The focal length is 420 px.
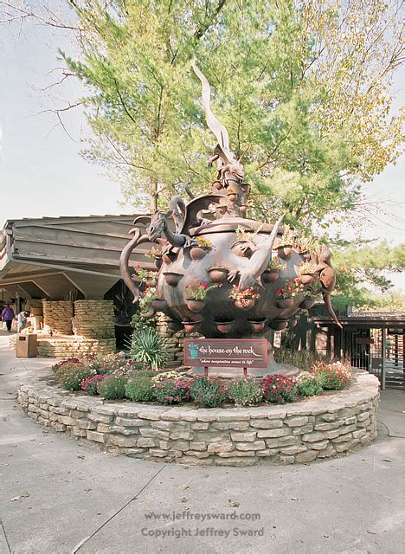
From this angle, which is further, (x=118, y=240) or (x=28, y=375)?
(x=118, y=240)

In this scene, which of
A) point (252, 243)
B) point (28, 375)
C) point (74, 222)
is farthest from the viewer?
point (74, 222)

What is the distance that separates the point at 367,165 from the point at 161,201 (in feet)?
23.2

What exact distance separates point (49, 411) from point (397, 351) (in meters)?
11.9

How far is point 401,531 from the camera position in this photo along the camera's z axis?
3555 mm

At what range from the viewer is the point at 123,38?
1293 centimetres

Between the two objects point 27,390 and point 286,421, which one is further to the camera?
point 27,390

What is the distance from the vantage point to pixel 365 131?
11742mm

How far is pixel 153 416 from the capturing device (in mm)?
5250

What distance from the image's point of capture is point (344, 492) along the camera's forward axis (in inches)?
169

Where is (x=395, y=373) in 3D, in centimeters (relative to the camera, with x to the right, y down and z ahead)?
(565, 282, 1215)

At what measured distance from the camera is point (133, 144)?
13594 mm

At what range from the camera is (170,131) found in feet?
43.4

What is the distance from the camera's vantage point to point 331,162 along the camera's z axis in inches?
416

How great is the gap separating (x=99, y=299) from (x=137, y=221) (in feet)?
24.1

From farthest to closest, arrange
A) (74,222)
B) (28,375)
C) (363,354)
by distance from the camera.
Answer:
(363,354), (74,222), (28,375)

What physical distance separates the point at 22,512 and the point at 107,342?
10.5 meters

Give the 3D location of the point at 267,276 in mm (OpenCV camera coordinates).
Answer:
(1045, -7, 6645)

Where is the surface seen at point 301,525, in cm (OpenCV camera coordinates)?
(86, 216, 362)

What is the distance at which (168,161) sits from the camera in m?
12.0

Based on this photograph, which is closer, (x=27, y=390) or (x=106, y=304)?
(x=27, y=390)

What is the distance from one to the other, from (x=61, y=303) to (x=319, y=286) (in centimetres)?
1163

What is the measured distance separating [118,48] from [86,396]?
10.9m
